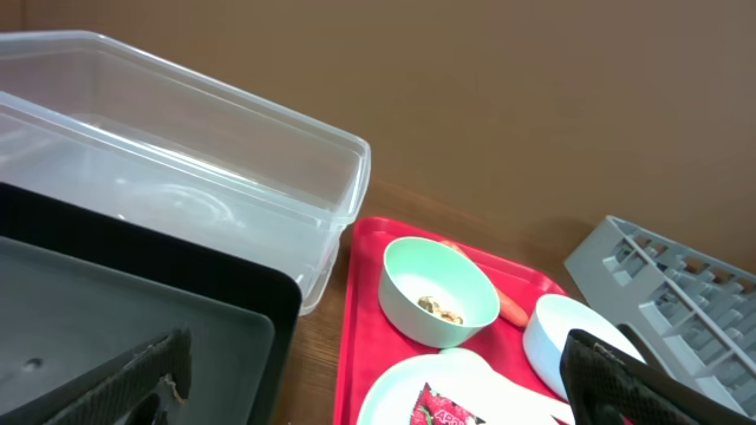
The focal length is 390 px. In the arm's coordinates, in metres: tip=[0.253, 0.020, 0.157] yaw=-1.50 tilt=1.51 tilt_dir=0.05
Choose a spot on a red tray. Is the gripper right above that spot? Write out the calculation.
Red tray: at (376, 347)
Spot straight below the gripper: below the image
Gap right in the image: about 0.067 m
Gap up in the image: about 0.160 m
Image right, in the arm's axes = (cos(yaw), sin(yaw)) = (cos(-1.50), sin(-1.50)) = (0.071, -0.997)
Image up, in the arm's axes = (-sin(yaw), cos(yaw)) = (0.997, 0.071)
Move = gap right * image right + gap up * image up = 0.067 * (0.071, -0.997) + 0.160 * (0.997, 0.071) = (0.164, -0.055) m
Target = tip + move = (0.253, 0.020) + (0.164, -0.055) = (0.417, -0.035) m
Distance to move = sqrt(0.164^2 + (-0.055)^2) = 0.173 m
Lined up (within 0.02 m)? 0.173 >= 0.02, so no
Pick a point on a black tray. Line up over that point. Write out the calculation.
Black tray: at (92, 267)
Spot straight below the gripper: below the image
Gap right in the image: about -0.159 m
Gap up in the image: about 0.158 m
Image right, in the arm's axes = (cos(yaw), sin(yaw)) = (cos(-1.50), sin(-1.50)) = (0.071, -0.997)
Image up, in the arm's axes = (-sin(yaw), cos(yaw)) = (0.997, 0.071)
Move = gap right * image right + gap up * image up = -0.159 * (0.071, -0.997) + 0.158 * (0.997, 0.071) = (0.146, 0.170) m
Target = tip + move = (0.253, 0.020) + (0.146, 0.170) = (0.399, 0.190) m
Distance to move = sqrt(0.146^2 + 0.170^2) = 0.224 m
Lined up before the move (within 0.02 m)? 0.224 >= 0.02, so no
